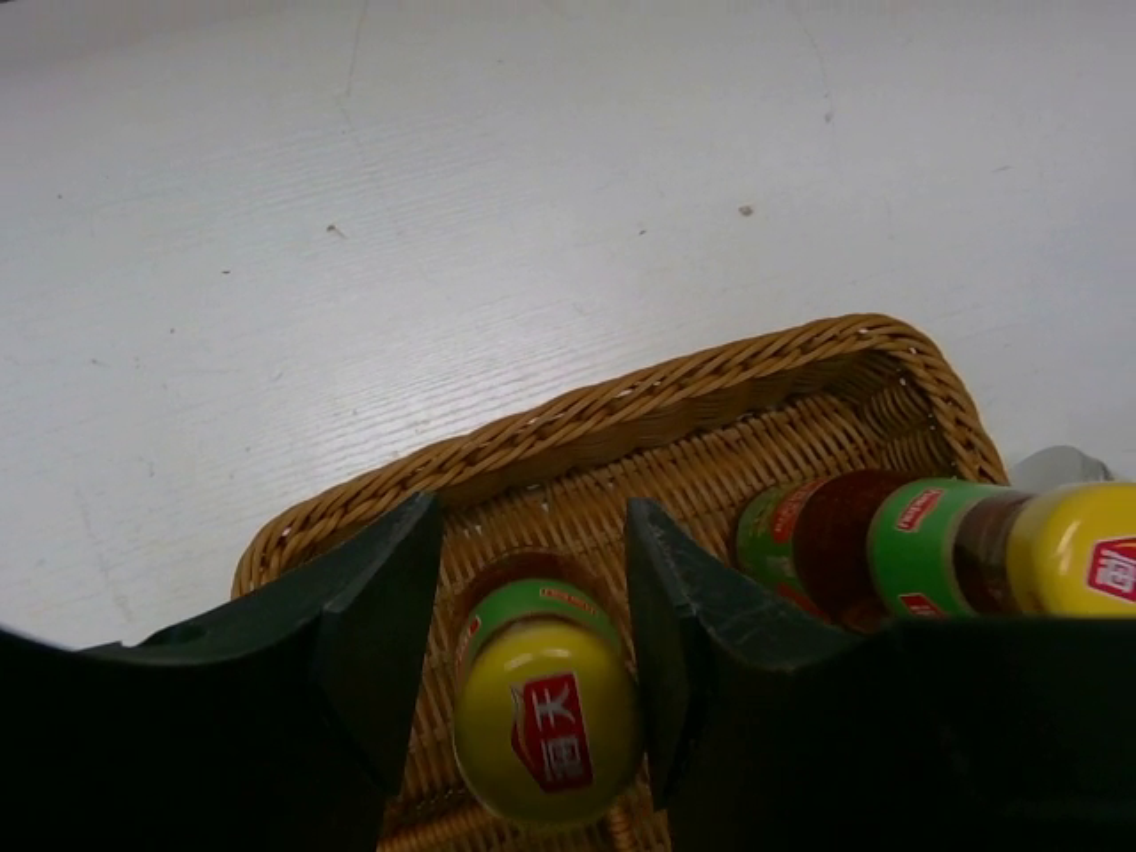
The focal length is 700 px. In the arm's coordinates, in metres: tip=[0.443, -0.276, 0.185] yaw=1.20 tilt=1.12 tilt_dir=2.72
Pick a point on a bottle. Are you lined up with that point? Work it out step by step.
Bottle: pixel (545, 709)
Where the gripper would land if lowered vertically: (509, 557)
Offset right in the picture ≈ 0.001 m
Offset up in the picture ≈ -0.037 m
Picture right, in the arm's axes = (cos(yaw), sin(yaw)) = (cos(1.20), sin(1.20)) = (0.362, 0.932)
Picture up, in the arm's axes = (-sin(yaw), cos(yaw)) = (-0.932, 0.362)
Move = offset right × picture right + offset up × picture up = 0.001 × (0.362, 0.932) + (-0.037) × (-0.932, 0.362) = (0.035, -0.012) m
Target = tip + move = (0.443, -0.276) + (0.035, -0.012) = (0.478, -0.288) m
Distance to move = √(0.035² + (-0.012)²) = 0.037 m
Lined up (within 0.02 m)? 0.037 ≥ 0.02, so no
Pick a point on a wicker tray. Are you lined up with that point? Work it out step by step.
Wicker tray: pixel (822, 398)
Where the gripper would land if lowered vertically: (509, 557)
Offset right in the picture ≈ 0.145 m
Offset up in the picture ≈ 0.072 m
Picture right, in the arm's axes = (cos(yaw), sin(yaw)) = (cos(1.20), sin(1.20)) = (0.362, 0.932)
Picture up, in the arm's axes = (-sin(yaw), cos(yaw)) = (-0.932, 0.362)
Move = offset right × picture right + offset up × picture up = 0.145 × (0.362, 0.932) + 0.072 × (-0.932, 0.362) = (-0.015, 0.161) m
Target = tip + move = (0.443, -0.276) + (-0.015, 0.161) = (0.428, -0.115) m
Distance to move = √((-0.015)² + 0.161²) = 0.162 m
Lined up (within 0.02 m)? 0.162 ≥ 0.02, so no
